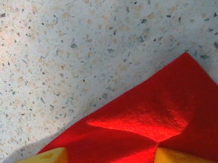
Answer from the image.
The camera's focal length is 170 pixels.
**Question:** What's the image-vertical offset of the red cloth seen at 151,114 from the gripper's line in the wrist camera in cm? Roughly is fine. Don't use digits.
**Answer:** Three centimetres up.

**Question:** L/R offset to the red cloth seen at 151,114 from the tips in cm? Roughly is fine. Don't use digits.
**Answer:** Two centimetres right.

